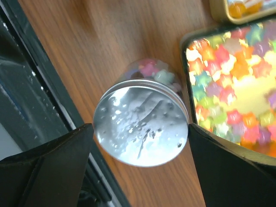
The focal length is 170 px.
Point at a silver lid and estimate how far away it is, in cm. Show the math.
Location: (138, 120)
Edges: (97, 105), (185, 143)
Size in pixels = sqrt((185 - 97)**2 + (143 - 105)**2) = 96 px
Physical size ~ 8.3 cm
Depth = focal length * physical size / size in pixels = 170 * 8.3 / 96 = 14.7 cm
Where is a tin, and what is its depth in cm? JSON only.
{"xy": [184, 56], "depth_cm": 16.3}
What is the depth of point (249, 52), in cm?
19.1
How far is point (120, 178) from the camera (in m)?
0.33
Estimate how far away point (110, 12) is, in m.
0.20
